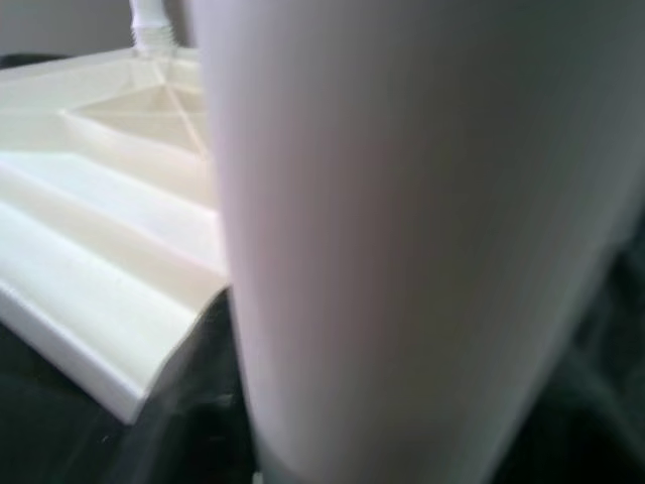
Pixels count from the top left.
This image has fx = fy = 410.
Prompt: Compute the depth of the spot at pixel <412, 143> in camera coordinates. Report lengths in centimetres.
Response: ~4.8 centimetres.

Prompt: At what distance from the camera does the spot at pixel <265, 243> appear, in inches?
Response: ~2.4 inches.

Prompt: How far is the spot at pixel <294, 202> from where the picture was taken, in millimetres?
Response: ~55 millimetres.

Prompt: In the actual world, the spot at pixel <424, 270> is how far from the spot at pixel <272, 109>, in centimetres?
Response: ~2.9 centimetres.

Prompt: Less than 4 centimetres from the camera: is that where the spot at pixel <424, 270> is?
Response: Nope.

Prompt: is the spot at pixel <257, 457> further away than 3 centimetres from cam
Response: Yep.

